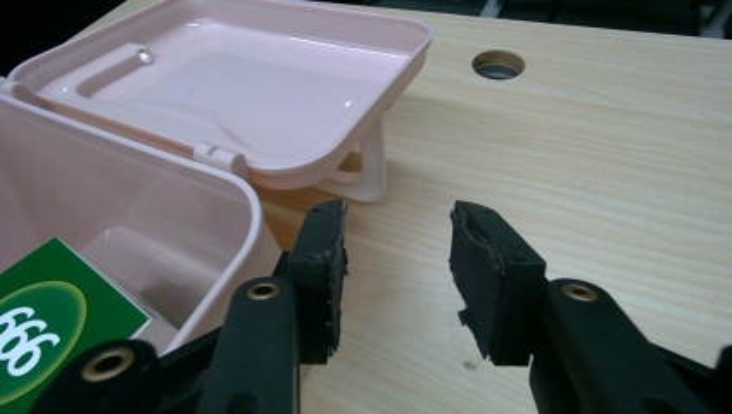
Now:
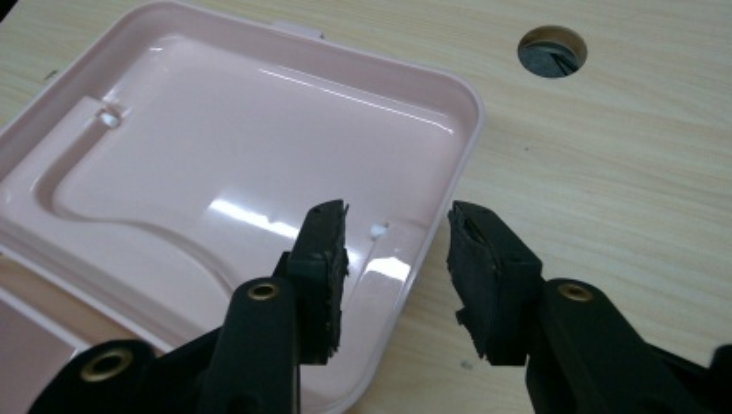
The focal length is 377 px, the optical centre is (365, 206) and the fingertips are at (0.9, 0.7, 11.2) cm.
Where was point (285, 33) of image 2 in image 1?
[288, 3]
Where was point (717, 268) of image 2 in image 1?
[641, 198]
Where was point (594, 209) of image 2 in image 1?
[536, 161]
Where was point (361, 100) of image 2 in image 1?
[343, 47]
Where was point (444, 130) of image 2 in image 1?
[403, 58]
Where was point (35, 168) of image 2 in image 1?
[81, 75]
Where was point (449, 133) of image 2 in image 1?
[406, 58]
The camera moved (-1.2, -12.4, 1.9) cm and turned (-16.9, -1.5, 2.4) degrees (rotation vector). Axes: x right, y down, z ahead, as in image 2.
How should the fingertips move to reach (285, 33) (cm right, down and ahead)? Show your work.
Match in image 1: (288, 3)
Lens distortion: small
Without the rotation = (288, 3) rotated by (16.9, 1.5, -2.4) degrees = (268, -167)
Shift in y = -167 - 33 = -200 px
Pixels from centre = -167 - 206 = -373 px
Depth = (focal length × move down - pixels from centre × move ahead) / shift = (377 × (-12.4) - (-373) × 1.9) / (-200) = (-4674.8 - (-708.7)) / (-200) = -3966.1 / (-200) = 19.8 cm
Right of the camera = (x - centre x) × depth / focal length = (285 - 365) × 19.8 / 377 = -4.2 cm
Down from the camera = (y - centre y) × depth / focal length = (33 - 206) × 19.8 / 377 = -9.1 cm
Offset = (right, down, depth) - fingertips = (-4.2, -9.1, 19.8) - (0.9, 0.7, 11.2) = (-5.1, -9.8, 8.6) cm
Is that point where the fingertips would close? no
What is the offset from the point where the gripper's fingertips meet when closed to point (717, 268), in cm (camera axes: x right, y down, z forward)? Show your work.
Match in image 1: (641, 198)
Lens distortion: small
Without the rotation = (641, 198) rotated by (16.9, 1.5, -2.4) degrees = (670, 68)
Shift in y = 68 - 268 = -200 px
Pixels from centre = 68 - 206 = -138 px
Depth = (focal length × move down - pixels from centre × move ahead) / shift = (377 × (-12.4) - (-138) × 1.9) / (-200) = (-4674.8 - (-262.2)) / (-200) = -4412.6 / (-200) = 22.1 cm
Right of the camera ≈ 20.9 cm
Down from the camera ≈ 3.7 cm
Offset = (right, down, depth) - fingertips = (20.9, 3.7, 22.1) - (0.9, 0.7, 11.2) = (20.0, 3.0, 10.9) cm
Is that point where the fingertips would close? no
